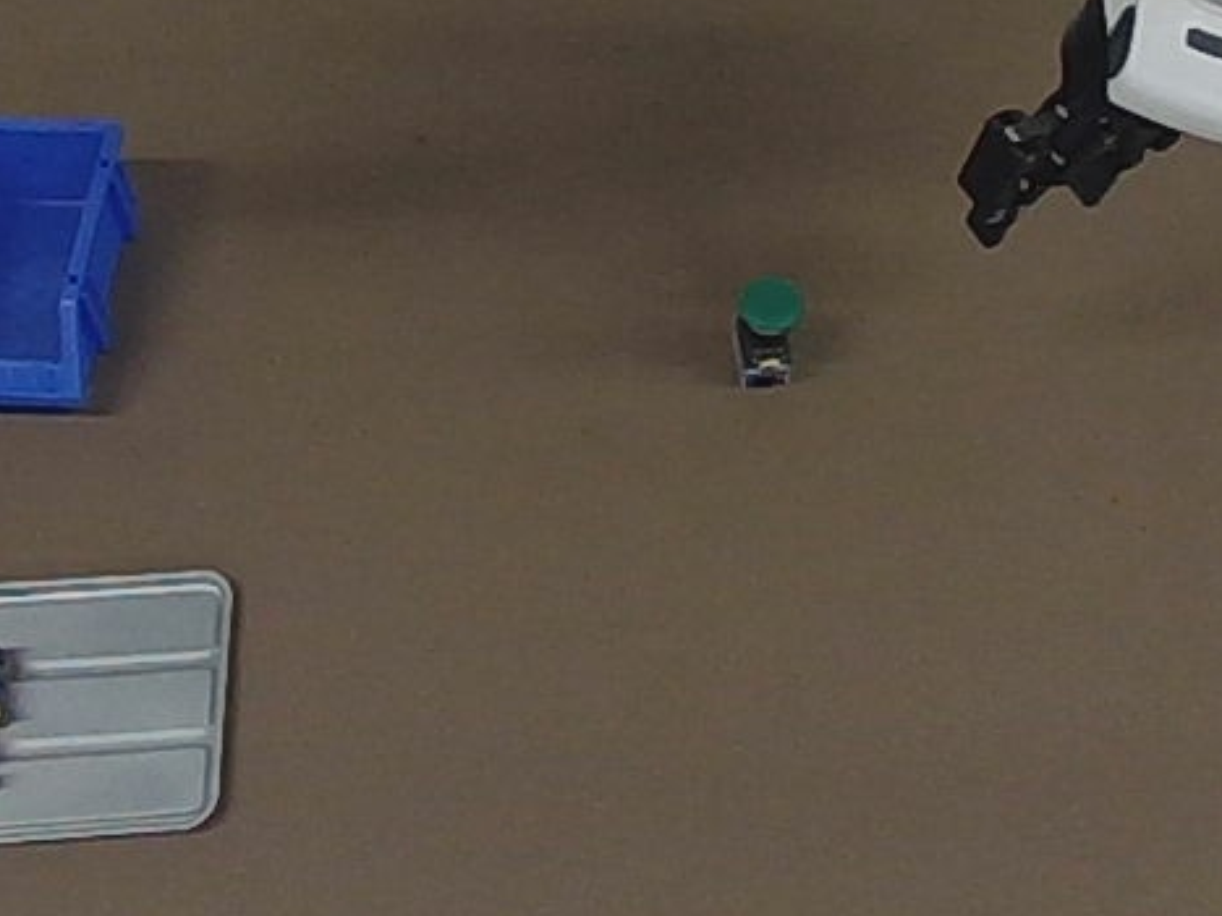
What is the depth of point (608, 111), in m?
1.147
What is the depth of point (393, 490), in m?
0.967
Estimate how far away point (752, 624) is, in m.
0.922
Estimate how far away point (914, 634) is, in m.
0.921
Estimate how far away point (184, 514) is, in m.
0.956
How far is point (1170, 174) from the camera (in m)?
1.112
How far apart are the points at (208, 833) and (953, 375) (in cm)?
51.6
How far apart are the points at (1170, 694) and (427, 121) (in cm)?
60.7
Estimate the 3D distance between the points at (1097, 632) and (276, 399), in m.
0.510
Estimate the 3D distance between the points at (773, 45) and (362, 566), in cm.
48.9
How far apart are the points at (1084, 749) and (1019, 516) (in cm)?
14.2
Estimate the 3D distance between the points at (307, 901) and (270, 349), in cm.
34.1
